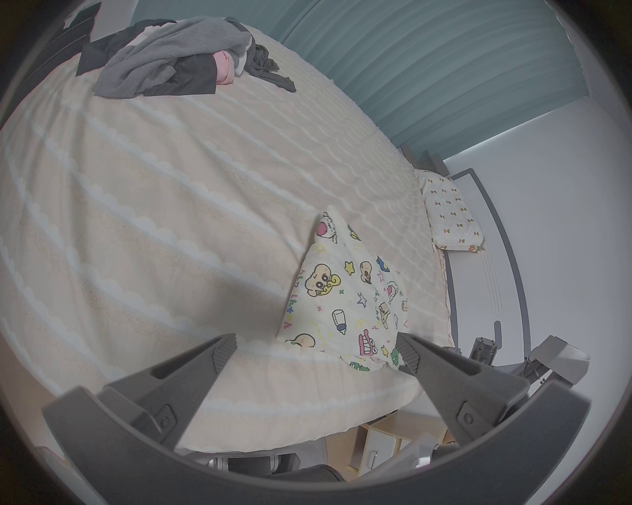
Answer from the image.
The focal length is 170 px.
The z-distance from the camera to pixel [330, 140] is 44 centimetres.
Seen from the camera, pixel [268, 104] lies at a depth of 32 centimetres.
Relative to the camera, pixel [221, 144] sits at a depth of 22 centimetres.
The distance between the camera and pixel [275, 213] comes out to 25 centimetres.
Pixel [446, 386] lies at roughly 5 centimetres from the camera.
The vector from pixel [446, 386] to pixel [364, 316] has a length of 21 centimetres.
In this image, the depth of pixel [256, 260] is roughly 22 centimetres.
